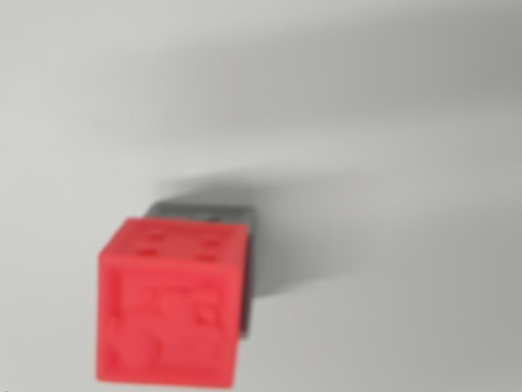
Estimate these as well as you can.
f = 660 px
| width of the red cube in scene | 2.1 inches |
